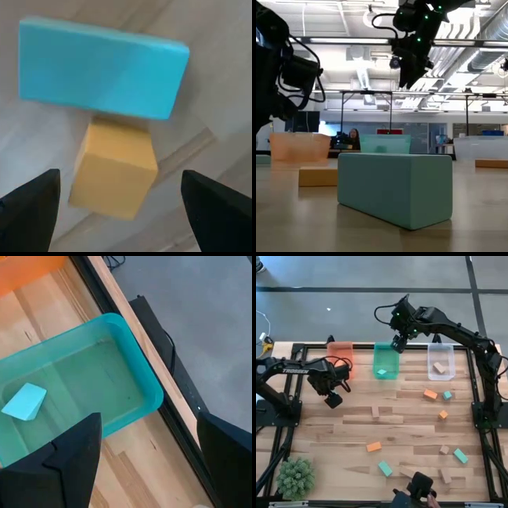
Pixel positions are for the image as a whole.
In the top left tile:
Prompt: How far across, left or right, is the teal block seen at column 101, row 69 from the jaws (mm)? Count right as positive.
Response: -11

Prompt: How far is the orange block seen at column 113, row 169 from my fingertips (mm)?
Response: 16

